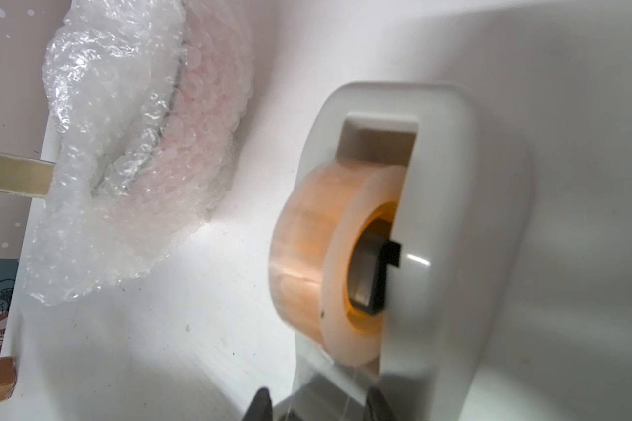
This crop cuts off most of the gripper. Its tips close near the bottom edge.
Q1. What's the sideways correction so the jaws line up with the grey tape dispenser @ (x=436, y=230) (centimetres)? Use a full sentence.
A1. The horizontal offset in the image from the tool tip to the grey tape dispenser @ (x=436, y=230) is 2.7 cm right.

